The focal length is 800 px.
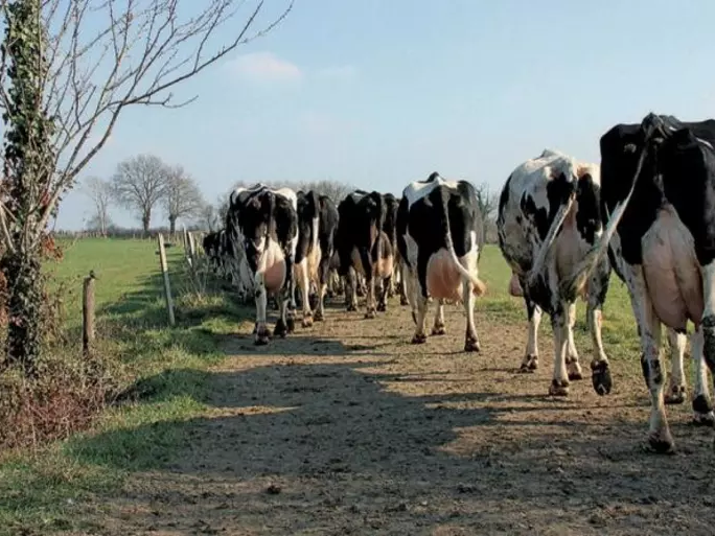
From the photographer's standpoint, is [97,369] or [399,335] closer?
[97,369]

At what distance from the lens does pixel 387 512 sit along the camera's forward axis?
526cm

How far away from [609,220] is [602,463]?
1.89 m

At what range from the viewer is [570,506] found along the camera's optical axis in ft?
17.0

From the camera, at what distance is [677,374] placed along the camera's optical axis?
27.1 ft

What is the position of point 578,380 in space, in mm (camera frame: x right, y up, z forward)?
(2646, -1351, 9641)

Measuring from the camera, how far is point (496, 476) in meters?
5.96

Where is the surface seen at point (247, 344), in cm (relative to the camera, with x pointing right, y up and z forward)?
(-194, -134, 1415)

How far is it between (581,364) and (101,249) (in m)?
65.7

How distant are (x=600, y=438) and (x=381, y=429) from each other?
2030mm

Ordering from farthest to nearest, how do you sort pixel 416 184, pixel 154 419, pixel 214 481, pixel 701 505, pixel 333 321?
pixel 333 321 → pixel 416 184 → pixel 154 419 → pixel 214 481 → pixel 701 505

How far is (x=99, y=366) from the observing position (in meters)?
10.5

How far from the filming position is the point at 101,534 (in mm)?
4905

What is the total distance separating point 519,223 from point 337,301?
41.8 feet

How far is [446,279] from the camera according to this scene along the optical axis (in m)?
12.0

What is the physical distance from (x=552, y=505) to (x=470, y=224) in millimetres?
7212

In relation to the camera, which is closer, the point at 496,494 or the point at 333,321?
the point at 496,494

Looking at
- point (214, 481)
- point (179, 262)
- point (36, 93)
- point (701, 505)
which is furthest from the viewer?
point (179, 262)

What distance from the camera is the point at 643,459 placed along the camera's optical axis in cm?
622

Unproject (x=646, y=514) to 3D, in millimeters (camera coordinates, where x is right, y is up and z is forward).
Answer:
(1801, -1537, 5022)

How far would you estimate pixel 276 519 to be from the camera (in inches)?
205

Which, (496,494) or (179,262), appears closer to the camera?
(496,494)

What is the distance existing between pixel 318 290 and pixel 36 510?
12628 millimetres
